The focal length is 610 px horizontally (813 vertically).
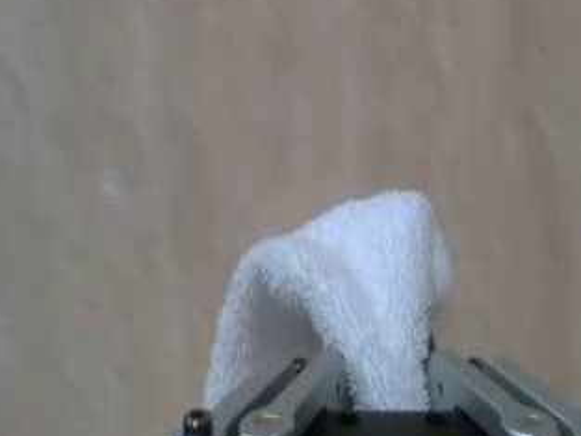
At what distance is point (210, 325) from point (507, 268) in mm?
143

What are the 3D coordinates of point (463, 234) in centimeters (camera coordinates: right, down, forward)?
(8.4, 0.6, 28.6)

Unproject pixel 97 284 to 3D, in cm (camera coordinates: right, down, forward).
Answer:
(-8.6, 2.2, 28.3)

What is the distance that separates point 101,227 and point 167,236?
3.0 centimetres

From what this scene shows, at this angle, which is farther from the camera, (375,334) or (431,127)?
(431,127)

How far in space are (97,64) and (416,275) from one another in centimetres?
17.1

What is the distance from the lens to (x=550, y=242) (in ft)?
0.94

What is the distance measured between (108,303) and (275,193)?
0.08m

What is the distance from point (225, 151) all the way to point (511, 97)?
0.455ft

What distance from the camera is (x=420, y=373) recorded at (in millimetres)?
166

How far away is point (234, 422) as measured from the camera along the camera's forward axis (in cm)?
13.6

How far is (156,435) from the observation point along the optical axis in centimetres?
28.7

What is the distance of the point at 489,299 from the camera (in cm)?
28.7

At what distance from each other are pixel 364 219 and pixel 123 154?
13.2cm

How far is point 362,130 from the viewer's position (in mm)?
281

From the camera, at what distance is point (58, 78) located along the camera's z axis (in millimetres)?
277

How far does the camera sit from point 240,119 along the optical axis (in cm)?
28.0

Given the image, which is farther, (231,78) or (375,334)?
(231,78)

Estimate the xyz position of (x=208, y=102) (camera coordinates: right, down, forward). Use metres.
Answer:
(-0.037, -0.040, 0.279)

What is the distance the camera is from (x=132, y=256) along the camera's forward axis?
28.2 centimetres
